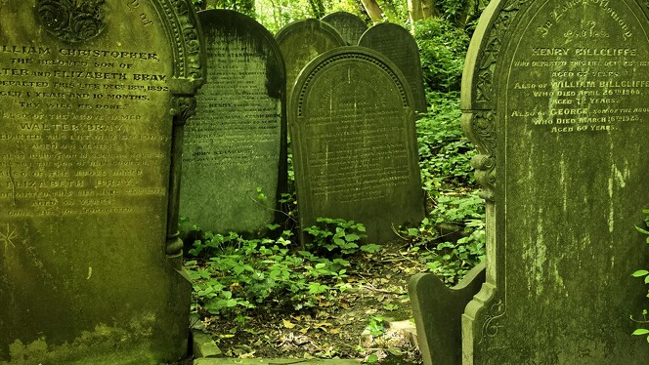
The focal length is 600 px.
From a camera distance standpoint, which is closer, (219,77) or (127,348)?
(127,348)

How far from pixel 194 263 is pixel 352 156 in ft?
6.00

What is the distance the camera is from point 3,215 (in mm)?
3471

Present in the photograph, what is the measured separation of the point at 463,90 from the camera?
300 centimetres

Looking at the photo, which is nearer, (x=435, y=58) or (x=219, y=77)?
(x=219, y=77)

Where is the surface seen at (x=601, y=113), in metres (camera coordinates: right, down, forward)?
(1.49, -0.37, 3.19)

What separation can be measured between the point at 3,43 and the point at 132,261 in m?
1.47

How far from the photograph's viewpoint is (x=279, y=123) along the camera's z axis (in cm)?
624

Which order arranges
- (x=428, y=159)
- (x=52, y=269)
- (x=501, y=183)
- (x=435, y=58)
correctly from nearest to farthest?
(x=501, y=183)
(x=52, y=269)
(x=428, y=159)
(x=435, y=58)

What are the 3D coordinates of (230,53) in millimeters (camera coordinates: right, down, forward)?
(-951, -1310, 5991)

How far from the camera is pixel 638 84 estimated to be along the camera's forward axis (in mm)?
3252

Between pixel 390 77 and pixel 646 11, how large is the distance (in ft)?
10.00

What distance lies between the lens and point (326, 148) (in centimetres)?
584

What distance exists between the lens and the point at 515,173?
120 inches

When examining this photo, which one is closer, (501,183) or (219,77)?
(501,183)

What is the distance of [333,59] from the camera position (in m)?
5.78

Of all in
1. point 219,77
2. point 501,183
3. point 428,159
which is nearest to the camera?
point 501,183

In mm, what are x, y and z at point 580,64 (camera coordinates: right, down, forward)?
(1360, -627, 3134)

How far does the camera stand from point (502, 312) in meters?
3.12

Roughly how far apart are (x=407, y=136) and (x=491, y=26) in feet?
10.7

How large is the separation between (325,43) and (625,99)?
650 cm

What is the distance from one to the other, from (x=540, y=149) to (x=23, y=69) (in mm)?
2893

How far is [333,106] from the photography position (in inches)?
230
